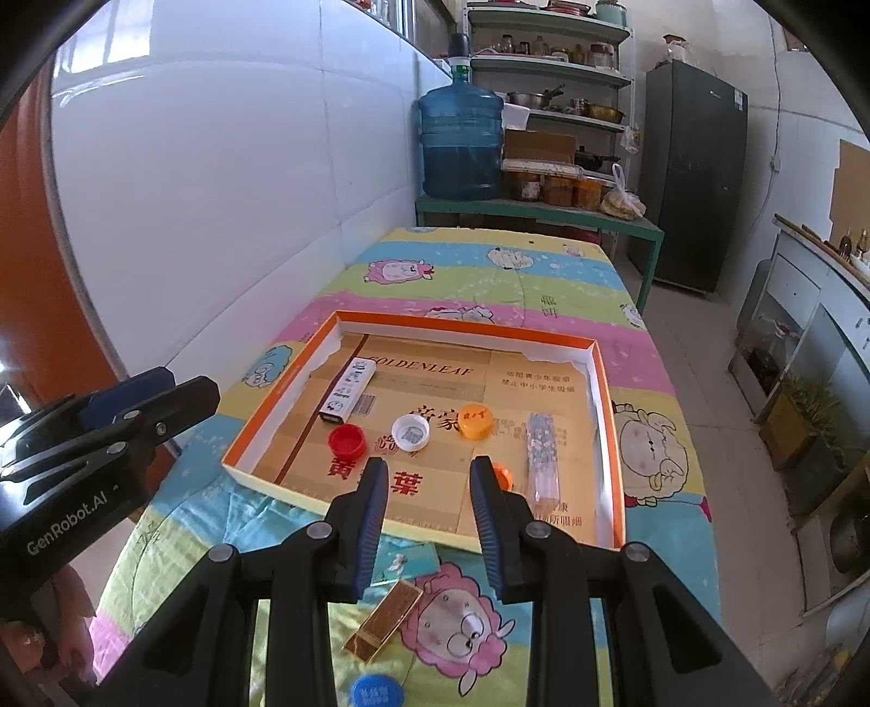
Would pushing the patterned tube to the left, as seen from the camera, move it toward the white cap at pixel x=411, y=433? -> yes
After trading the spots of the patterned tube and the small teal card at pixel x=405, y=563, which way would the small teal card at pixel x=405, y=563 have moved in the picture, right or left? -> right
Were the two exactly the same model, which would appear bigger in this gripper's view, the gold lighter or the red cap at pixel x=348, y=439? -> the gold lighter
